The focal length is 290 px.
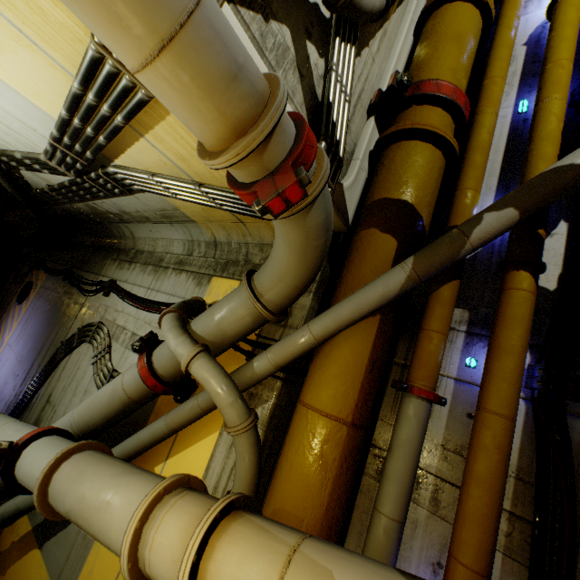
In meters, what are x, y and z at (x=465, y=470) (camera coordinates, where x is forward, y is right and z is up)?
(2.13, 1.29, -1.33)

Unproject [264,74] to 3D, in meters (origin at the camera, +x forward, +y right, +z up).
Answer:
(1.72, -0.15, 1.27)

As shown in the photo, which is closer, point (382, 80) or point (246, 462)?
point (246, 462)

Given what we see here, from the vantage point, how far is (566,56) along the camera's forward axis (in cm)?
290

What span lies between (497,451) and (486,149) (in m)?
2.82

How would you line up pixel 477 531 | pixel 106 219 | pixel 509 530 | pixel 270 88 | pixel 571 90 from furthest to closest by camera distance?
pixel 106 219, pixel 571 90, pixel 509 530, pixel 477 531, pixel 270 88

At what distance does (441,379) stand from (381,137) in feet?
8.79

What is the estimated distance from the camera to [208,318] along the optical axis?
9.94 ft

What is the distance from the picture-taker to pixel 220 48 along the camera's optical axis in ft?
4.25

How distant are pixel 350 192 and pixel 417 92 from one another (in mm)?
1281

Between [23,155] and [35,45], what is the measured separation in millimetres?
2708

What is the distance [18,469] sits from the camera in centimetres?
296

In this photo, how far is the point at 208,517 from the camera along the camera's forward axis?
165cm

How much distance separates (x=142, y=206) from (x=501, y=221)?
4.85 m

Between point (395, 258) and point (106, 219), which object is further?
point (106, 219)

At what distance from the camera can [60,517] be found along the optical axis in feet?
8.55

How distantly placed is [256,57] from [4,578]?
7.56 meters

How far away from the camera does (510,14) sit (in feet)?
11.4

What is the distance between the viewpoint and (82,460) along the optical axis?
2602 millimetres

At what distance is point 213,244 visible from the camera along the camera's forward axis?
472 centimetres

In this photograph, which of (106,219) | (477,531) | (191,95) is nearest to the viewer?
(191,95)

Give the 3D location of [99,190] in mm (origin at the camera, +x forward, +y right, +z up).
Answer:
(4438, -2919, 1518)

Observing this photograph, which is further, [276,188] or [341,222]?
[341,222]
